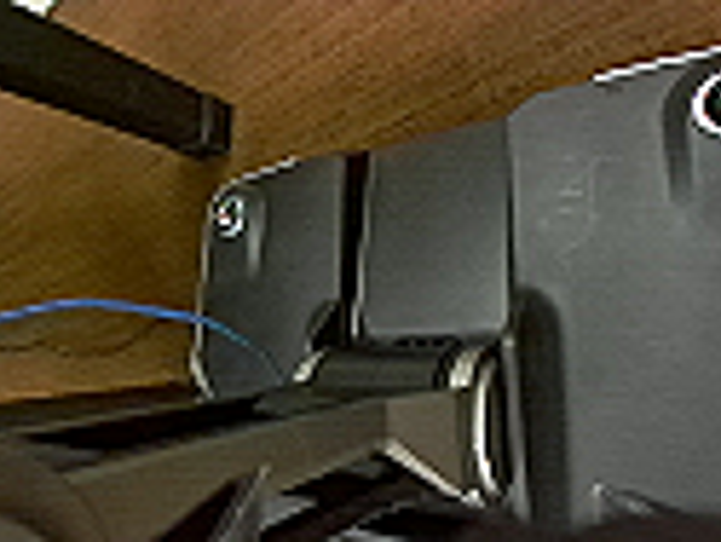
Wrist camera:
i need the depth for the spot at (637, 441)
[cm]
40.7 centimeters.

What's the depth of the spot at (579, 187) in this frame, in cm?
46.2 centimeters.

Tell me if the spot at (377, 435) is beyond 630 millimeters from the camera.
No.

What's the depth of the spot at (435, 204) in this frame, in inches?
22.9 inches.

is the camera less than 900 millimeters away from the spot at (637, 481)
Yes.

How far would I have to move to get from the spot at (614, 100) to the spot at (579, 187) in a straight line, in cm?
8.0 centimeters.

